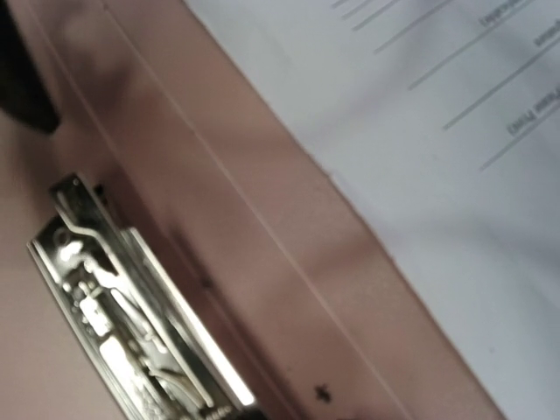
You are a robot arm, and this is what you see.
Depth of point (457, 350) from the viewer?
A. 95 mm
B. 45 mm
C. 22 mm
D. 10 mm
A
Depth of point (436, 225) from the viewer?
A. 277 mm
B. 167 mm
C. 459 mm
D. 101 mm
D
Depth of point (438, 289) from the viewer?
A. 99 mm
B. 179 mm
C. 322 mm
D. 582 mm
A
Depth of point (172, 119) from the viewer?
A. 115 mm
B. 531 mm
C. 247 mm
A
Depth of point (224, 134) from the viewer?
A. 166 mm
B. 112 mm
B
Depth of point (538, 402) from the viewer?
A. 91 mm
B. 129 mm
A
